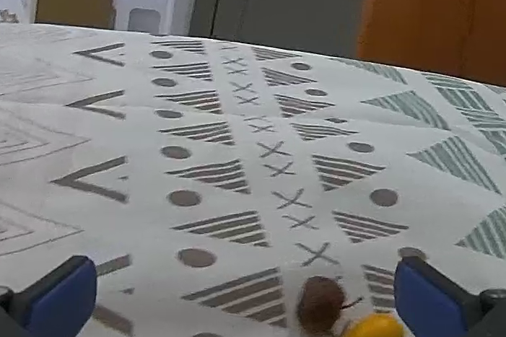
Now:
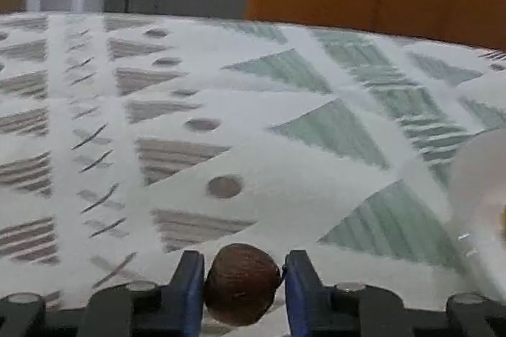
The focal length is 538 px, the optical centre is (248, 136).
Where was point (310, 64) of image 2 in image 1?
[429, 104]
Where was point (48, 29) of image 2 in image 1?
[207, 53]
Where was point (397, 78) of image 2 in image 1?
[499, 121]
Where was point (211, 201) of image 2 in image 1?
[375, 208]
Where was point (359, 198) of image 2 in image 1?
[482, 214]
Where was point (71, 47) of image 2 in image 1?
[231, 71]
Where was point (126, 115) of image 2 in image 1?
[298, 134]
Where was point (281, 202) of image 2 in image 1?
[426, 213]
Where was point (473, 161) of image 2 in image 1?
out of view
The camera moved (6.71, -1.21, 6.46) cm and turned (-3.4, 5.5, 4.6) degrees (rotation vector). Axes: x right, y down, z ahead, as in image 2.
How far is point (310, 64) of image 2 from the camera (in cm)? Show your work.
In image 1: (429, 104)
Lens distortion: too large to triangulate
Estimated depth ≈ 41.0 cm
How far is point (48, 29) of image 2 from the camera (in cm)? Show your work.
In image 1: (207, 53)
Lens distortion: too large to triangulate
Estimated depth ≈ 38.8 cm
